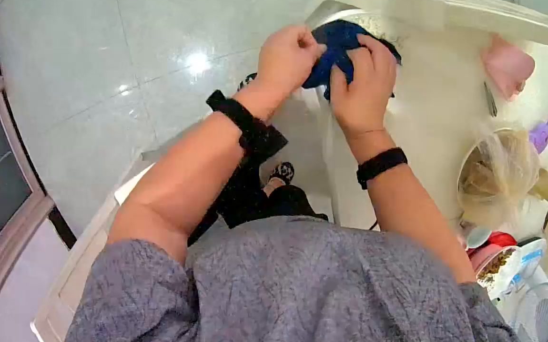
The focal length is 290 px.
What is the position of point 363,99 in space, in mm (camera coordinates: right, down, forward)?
(115, -97, 367)

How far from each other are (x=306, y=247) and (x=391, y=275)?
78 mm

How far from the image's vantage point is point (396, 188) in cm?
34.1

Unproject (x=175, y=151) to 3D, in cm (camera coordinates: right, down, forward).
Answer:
(-10.5, -2.2, 30.2)

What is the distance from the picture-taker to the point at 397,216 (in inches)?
13.10

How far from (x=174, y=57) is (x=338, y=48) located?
877mm

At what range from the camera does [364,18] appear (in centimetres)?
38.1

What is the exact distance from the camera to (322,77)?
0.398 meters

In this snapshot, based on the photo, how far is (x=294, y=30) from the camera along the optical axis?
36.4 centimetres

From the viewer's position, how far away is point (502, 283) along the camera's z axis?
0.593m

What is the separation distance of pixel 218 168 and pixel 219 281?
0.135m

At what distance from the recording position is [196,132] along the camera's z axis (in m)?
0.314

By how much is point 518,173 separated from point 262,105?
17.70 inches

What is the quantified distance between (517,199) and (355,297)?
446 millimetres

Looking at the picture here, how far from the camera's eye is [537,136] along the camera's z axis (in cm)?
45.6

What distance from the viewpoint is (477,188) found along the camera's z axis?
44.0 centimetres

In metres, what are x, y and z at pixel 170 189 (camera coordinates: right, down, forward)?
(-0.105, 0.017, 0.286)
